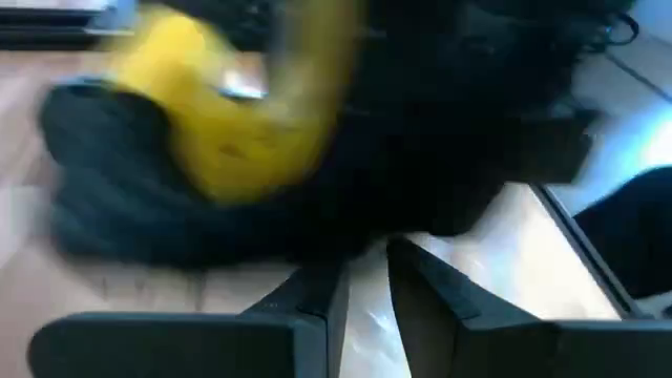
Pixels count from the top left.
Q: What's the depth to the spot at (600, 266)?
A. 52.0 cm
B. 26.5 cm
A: B
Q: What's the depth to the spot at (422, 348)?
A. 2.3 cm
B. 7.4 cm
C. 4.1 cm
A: B
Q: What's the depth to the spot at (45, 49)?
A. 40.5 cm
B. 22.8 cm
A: A
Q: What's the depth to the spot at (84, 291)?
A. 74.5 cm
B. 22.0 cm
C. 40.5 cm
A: B
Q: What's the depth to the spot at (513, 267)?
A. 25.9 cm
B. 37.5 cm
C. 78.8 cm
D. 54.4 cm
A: A
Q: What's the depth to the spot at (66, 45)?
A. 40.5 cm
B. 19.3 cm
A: A
